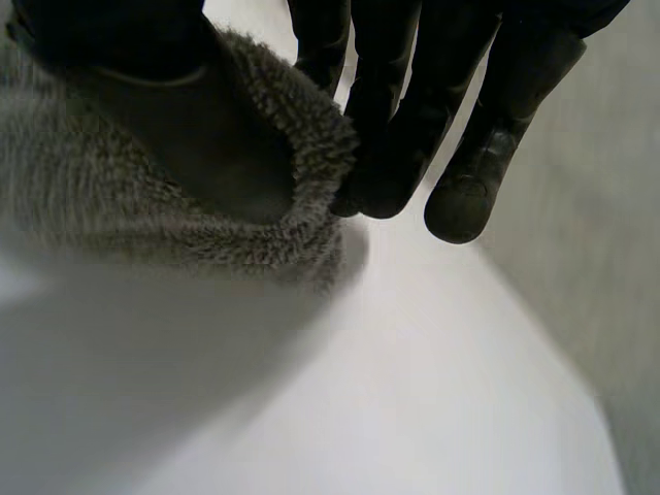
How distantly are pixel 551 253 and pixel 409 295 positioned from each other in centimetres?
34.1

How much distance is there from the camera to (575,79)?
1.794 feet

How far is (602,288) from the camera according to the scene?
584 mm

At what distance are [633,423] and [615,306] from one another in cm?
18.5

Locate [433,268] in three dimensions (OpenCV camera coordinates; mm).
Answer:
(120, 27, 455)

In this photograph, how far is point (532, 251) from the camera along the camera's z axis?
616mm

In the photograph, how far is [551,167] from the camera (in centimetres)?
58.1

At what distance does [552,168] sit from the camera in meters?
0.581

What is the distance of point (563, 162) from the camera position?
1.881 ft

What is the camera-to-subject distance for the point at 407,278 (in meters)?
0.399

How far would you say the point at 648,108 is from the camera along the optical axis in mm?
518

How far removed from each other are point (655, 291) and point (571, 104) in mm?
282

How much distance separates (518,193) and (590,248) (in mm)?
126

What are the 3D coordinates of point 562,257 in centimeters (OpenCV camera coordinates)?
(35.1, 2.0, 60.0)

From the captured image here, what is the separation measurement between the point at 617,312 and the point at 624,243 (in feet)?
0.336

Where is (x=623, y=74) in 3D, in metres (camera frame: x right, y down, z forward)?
(0.386, -0.220, 0.523)

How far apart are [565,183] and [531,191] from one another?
0.148ft

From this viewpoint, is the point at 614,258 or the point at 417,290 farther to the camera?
the point at 614,258

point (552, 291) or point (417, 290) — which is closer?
point (417, 290)

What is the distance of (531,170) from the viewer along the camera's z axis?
1.949ft
